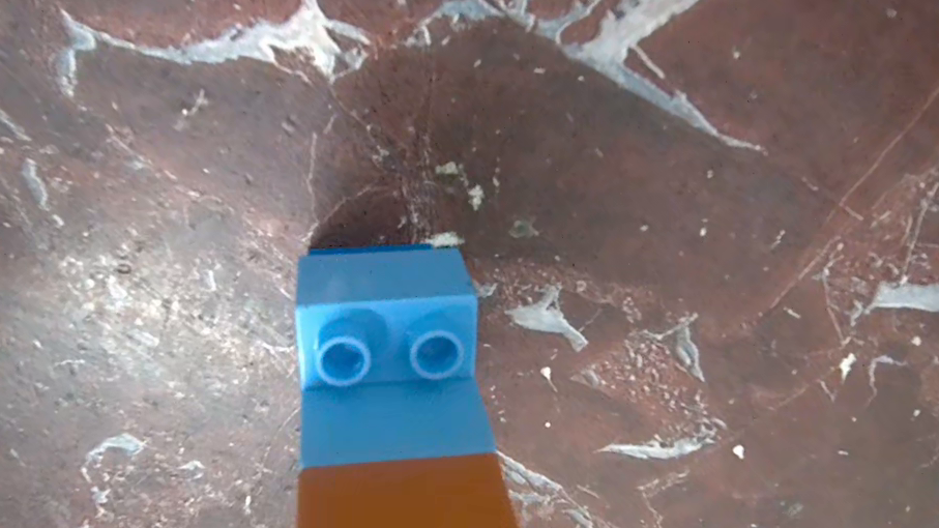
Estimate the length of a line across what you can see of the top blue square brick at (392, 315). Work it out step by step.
Actual span ≈ 3.1 cm
Edge pixels: (297, 321), (476, 311)
Span in the image = √((476 - 297)² + (321 - 311)²) = 179 px
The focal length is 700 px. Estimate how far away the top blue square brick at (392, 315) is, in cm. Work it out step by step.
Distance from the camera = focal length · actual span / span in the image = 700 · 3.1 / 179 = 12.1 cm
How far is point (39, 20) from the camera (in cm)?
14.5
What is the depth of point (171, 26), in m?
0.149
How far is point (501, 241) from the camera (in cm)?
18.1
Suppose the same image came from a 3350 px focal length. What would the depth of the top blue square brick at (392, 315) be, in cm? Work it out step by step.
Distance from the camera = focal length · actual span / span in the image = 3350 · 3.1 / 179 = 58.0 cm
